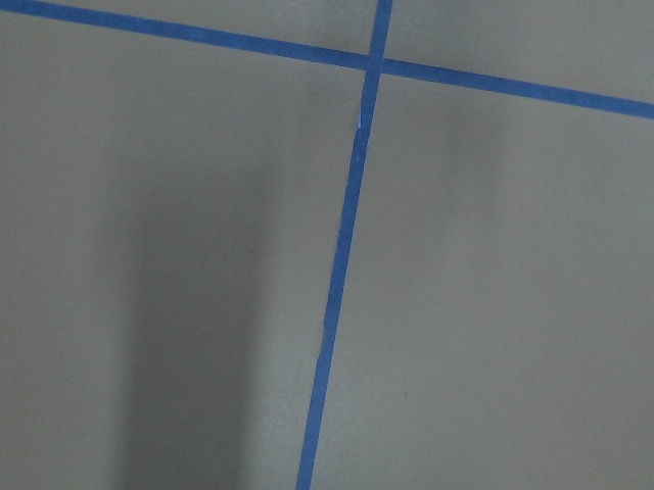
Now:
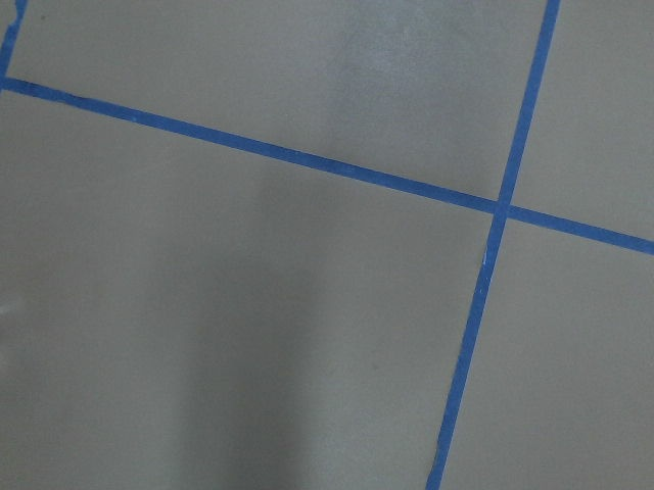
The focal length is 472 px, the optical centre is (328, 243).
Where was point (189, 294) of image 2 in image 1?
[37, 191]
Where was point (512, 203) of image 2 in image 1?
[385, 56]
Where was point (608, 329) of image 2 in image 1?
[499, 186]
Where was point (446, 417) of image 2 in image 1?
[330, 296]
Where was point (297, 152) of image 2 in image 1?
[139, 19]
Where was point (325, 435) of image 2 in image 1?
[203, 328]
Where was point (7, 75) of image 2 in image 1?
out of view
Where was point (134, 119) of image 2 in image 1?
out of view
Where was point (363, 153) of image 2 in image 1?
[213, 13]
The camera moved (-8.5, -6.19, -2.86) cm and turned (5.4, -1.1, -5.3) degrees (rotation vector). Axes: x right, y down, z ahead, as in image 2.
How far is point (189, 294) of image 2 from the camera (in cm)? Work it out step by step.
Same point in image 1: (37, 191)
Lens distortion: small
Without the rotation = (37, 191) rotated by (-5.4, 1.1, 5.3) degrees = (56, 210)
Disparity in x = 56 − 189 = -133 px
Pixels from centre = 56 − 328 = -272 px
Depth = (focal length × move right − pixels from centre × move ahead) / disparity = (472 × (-8.5) − (-272) × (-2.86)) / (-133) = (-4012 − 777.92) / (-133) = -4789.92 / (-133) = 36.0 cm
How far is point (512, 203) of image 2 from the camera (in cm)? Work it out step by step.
Same point in image 1: (385, 56)
Lens distortion: small
Without the rotation = (385, 56) rotated by (-5.4, 1.1, 5.3) degrees = (407, 111)
Disparity in x = 407 − 512 = -105 px
Pixels from centre = 407 − 328 = 79 px
Depth = (focal length × move right − pixels from centre × move ahead) / disparity = (472 × (-8.5) − 79 × (-2.86)) / (-105) = (-4012 − (-225.94)) / (-105) = -3786.06 / (-105) = 36.1 cm
